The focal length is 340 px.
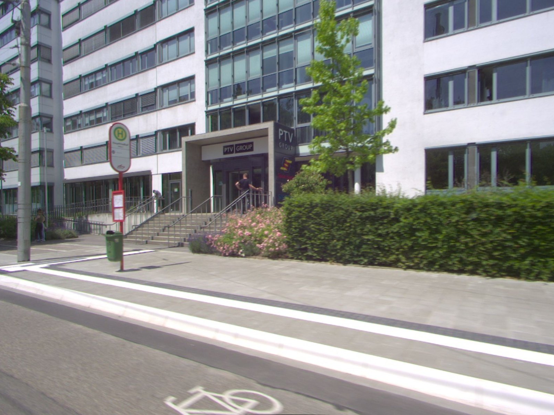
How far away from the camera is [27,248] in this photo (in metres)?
10.7

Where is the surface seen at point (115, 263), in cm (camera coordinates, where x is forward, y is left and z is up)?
(983, 462, -153)

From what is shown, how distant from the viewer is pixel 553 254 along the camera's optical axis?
640 centimetres

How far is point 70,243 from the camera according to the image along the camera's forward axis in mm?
16041

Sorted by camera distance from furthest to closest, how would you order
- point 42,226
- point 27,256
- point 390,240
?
point 42,226, point 27,256, point 390,240

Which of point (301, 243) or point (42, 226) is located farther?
point (42, 226)

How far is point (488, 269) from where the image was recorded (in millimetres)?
6975

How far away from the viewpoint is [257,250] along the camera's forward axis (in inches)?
413

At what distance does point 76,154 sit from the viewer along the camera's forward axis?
104 ft

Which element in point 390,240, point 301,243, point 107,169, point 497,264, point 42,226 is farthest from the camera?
point 107,169

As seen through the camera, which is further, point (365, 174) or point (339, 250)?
point (365, 174)

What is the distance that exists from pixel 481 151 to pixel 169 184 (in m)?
20.4

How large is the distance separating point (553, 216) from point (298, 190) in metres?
8.79

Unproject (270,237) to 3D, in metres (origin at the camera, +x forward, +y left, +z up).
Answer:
(9.82, 0.19, -0.83)

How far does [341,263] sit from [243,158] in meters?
12.6

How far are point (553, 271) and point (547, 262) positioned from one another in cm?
18

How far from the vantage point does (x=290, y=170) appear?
17407 mm

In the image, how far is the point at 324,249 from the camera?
9118mm

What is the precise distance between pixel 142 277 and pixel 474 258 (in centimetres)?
718

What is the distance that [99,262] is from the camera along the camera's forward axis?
32.5 ft

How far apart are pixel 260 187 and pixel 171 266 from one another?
7158mm

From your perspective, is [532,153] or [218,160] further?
[218,160]

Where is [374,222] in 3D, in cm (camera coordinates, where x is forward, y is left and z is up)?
(835, -242, -35)
